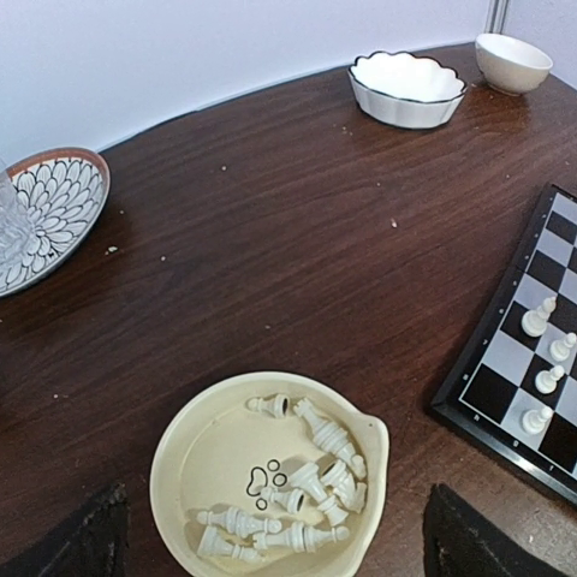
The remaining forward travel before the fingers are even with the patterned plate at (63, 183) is 35 cm.
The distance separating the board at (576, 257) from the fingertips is 34 cm.
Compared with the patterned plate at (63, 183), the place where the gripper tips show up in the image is lower.
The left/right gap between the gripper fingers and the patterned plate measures 24 cm to the left.
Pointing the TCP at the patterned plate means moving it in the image up.
